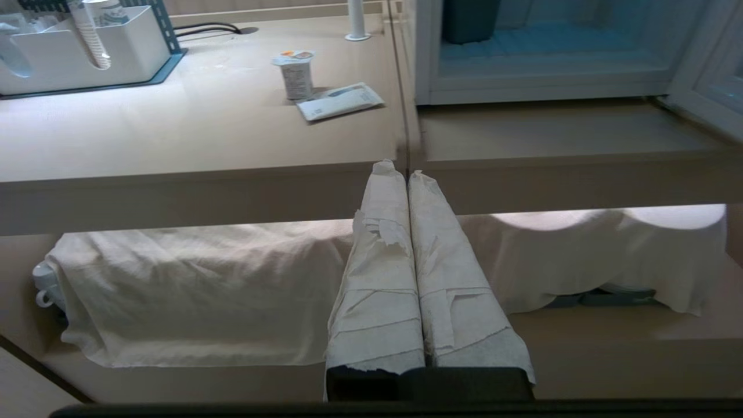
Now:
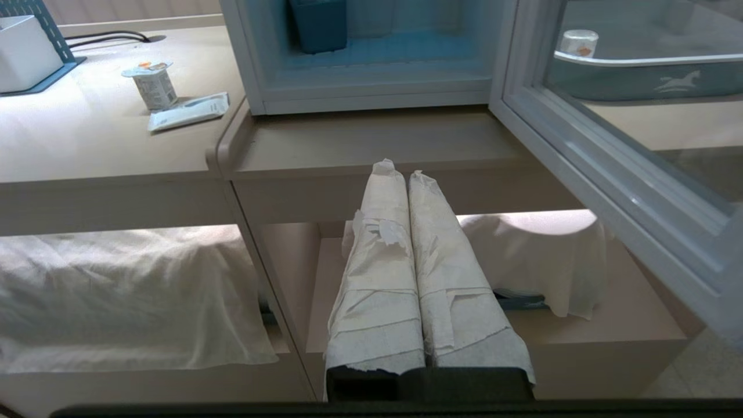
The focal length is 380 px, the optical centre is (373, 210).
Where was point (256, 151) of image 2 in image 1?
[432, 142]
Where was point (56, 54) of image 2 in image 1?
[165, 46]
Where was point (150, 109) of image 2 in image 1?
[291, 99]
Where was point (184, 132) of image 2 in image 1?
[344, 122]
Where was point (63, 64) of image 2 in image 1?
[170, 55]
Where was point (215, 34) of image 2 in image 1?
[310, 26]
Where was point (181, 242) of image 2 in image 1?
[292, 236]
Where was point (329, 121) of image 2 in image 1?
[493, 112]
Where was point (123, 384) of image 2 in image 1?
[224, 379]
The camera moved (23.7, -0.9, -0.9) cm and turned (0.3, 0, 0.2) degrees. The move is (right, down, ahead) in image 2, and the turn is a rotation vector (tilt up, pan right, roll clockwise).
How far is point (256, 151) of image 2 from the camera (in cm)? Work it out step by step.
In image 1: (432, 142)
Lens distortion: small
Corrected for the turn = (432, 142) rotated by (-0.3, 0, -0.2) degrees = (432, 144)
Disparity in x = 432 − 256 = 176 px
Pixels from centre = 432 − 373 = 59 px
Depth = (focal length × move right − pixels from centre × move ahead) ÷ disparity = (380 × 23.7 − 59 × (-0.9)) ÷ 176 = (9006 − (-53.1)) ÷ 176 = 9059.1 ÷ 176 = 51.5 cm
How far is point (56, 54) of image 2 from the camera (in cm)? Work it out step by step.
In image 1: (165, 46)
Lens distortion: small
Corrected for the turn = (165, 46) rotated by (-0.3, 0, -0.2) degrees = (165, 49)
Disparity in x = 165 − 56 = 109 px
Pixels from centre = 165 − 373 = -208 px
Depth = (focal length × move right − pixels from centre × move ahead) ÷ disparity = (380 × 23.7 − (-208) × (-0.9)) ÷ 109 = (9006 − 187.2) ÷ 109 = 8818.8 ÷ 109 = 80.9 cm
